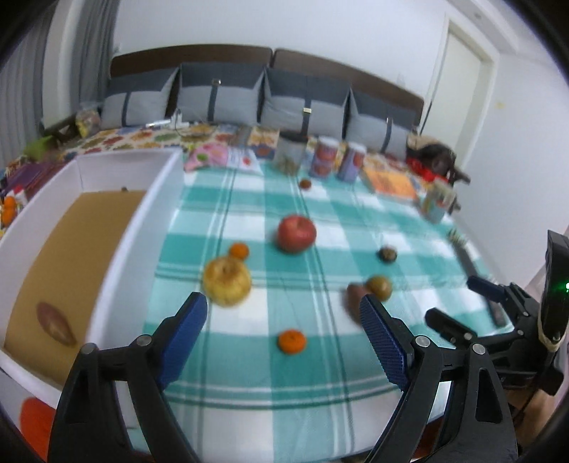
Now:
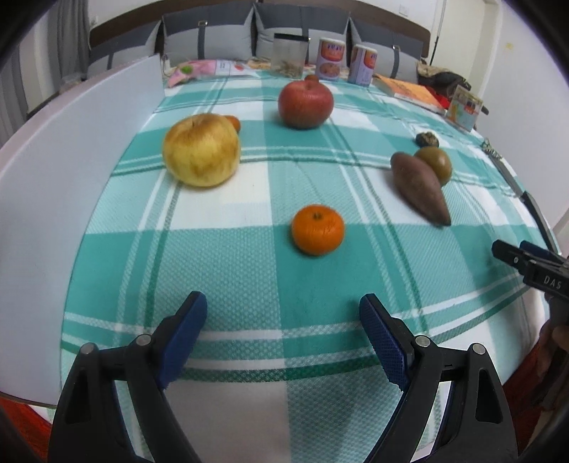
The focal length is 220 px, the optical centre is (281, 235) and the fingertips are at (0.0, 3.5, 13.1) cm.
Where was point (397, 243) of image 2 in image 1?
[338, 346]
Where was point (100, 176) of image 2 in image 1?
[148, 276]
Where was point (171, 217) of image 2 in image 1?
[209, 323]
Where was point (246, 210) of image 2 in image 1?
[253, 324]
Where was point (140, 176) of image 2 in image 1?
[180, 284]
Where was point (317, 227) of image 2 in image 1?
[291, 342]
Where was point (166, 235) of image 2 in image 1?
[207, 335]
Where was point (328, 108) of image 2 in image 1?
[311, 240]
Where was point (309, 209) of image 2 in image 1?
[288, 332]
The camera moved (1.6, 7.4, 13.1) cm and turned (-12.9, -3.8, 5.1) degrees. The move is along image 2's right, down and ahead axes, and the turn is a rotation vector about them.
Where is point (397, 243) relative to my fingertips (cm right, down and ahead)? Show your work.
Same point in image 1: (338, 346)
Lens distortion: too large to triangulate
Depth by eye ≈ 15.2 cm
Right of the camera ≈ 8.9 cm
Down from the camera ≈ 0.6 cm
Offset = (right, down, depth) − fingertips = (8.9, 0.6, 15.2) − (0.0, 3.5, 13.1) = (8.9, -2.9, 2.1) cm
Between the fingers? no
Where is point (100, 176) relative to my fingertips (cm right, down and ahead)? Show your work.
Same point in image 1: (148, 276)
Lens distortion: too large to triangulate
Depth by eye ≈ 16.0 cm
Right of the camera ≈ -18.4 cm
Down from the camera ≈ -6.0 cm
Offset = (right, down, depth) − fingertips = (-18.4, -6.0, 16.0) − (0.0, 3.5, 13.1) = (-18.4, -9.5, 2.9) cm
Between the fingers? no
